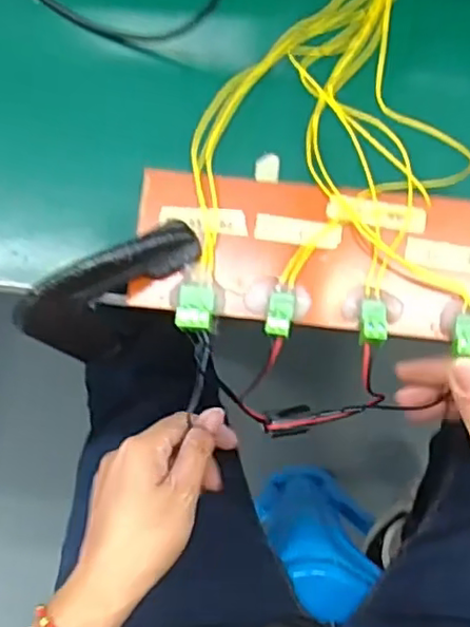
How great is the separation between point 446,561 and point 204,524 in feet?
0.608

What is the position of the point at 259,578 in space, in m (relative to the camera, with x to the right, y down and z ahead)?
(0.020, 0.214, 0.532)

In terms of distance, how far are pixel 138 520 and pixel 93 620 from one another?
2.31 inches

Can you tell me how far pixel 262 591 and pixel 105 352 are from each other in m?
0.237

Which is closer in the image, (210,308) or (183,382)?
(210,308)

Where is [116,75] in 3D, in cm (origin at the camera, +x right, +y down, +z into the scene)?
(-8.4, -16.8, 49.5)

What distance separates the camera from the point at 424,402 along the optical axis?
36.3 cm

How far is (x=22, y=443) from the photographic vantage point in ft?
3.368

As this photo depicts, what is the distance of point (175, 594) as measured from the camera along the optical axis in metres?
0.484

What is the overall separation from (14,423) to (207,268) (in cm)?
78.9

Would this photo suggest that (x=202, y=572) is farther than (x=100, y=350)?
Yes

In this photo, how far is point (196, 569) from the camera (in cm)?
49.9

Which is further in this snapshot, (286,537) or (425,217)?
(286,537)

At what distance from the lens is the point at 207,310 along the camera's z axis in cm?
32.9

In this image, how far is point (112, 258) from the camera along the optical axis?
1.058ft

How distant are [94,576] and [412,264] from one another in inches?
9.89

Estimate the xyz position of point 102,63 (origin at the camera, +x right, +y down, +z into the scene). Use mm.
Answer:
(-92, -175, 491)

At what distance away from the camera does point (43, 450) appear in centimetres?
100.9

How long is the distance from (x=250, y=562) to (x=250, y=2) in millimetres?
402

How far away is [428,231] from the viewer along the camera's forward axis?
1.127 ft

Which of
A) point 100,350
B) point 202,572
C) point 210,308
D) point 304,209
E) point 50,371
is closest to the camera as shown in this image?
point 210,308

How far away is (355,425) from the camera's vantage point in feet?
3.487

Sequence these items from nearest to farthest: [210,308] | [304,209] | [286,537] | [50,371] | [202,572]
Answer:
[210,308], [304,209], [202,572], [286,537], [50,371]
